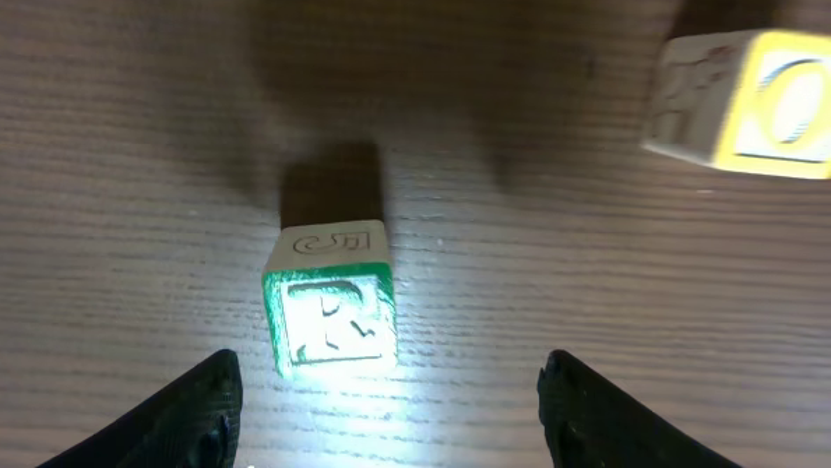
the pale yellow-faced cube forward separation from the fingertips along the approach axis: 27 mm
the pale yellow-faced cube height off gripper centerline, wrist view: 50 mm up
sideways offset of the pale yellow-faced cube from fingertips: 77 mm right
